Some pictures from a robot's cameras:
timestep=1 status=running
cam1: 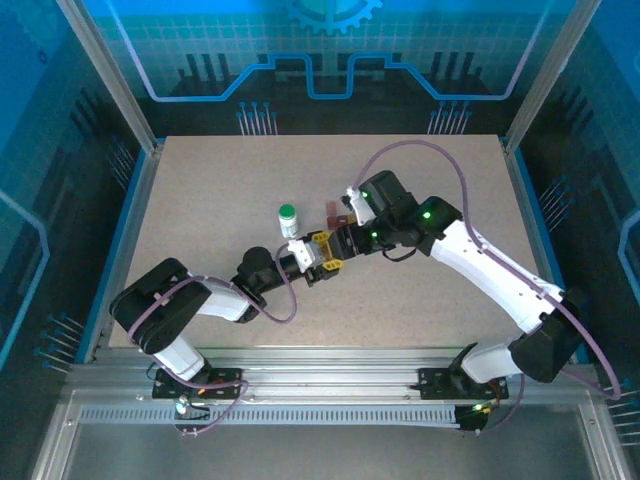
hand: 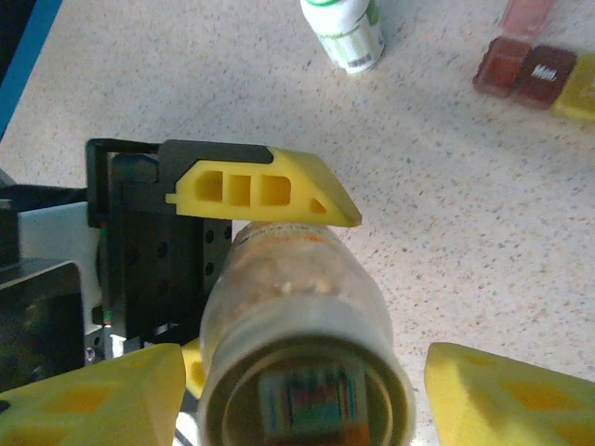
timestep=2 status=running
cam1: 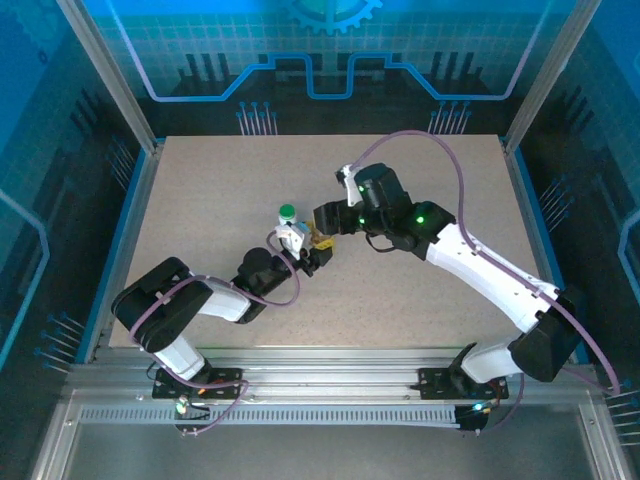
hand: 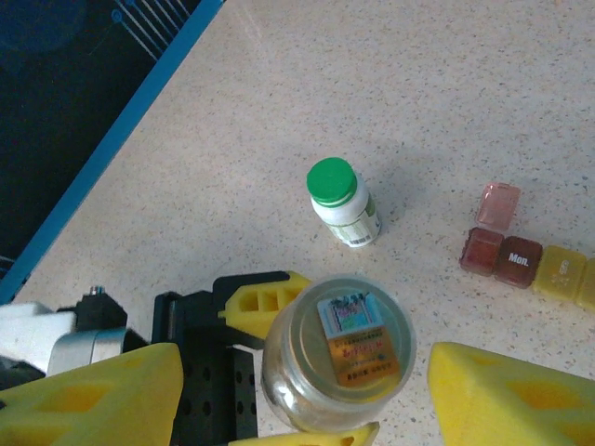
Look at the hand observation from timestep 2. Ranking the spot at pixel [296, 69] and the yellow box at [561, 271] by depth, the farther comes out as the spot at pixel [296, 69].
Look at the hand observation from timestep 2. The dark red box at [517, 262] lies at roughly 29.7 centimeters from the camera.
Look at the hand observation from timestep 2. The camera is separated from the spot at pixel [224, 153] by 50.2 centimeters.
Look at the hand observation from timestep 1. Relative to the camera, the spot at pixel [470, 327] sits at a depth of 27.5 centimeters.
